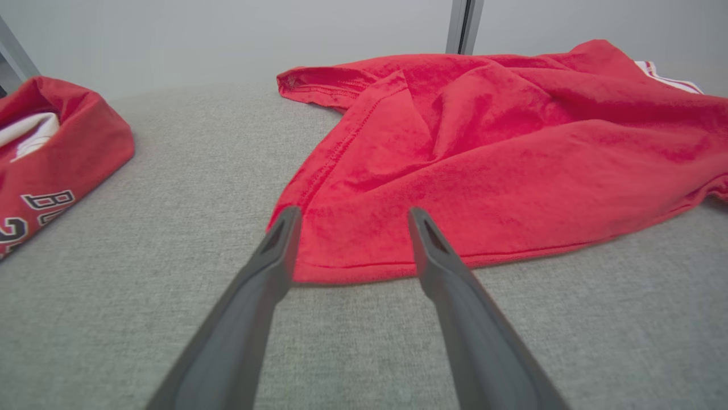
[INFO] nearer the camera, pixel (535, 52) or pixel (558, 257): Pixel (558, 257)
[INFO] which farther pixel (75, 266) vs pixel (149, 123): Pixel (149, 123)
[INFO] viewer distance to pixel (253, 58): 63.9 centimetres
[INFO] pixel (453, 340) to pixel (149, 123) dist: 34.3 centimetres
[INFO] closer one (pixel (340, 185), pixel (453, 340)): Pixel (453, 340)
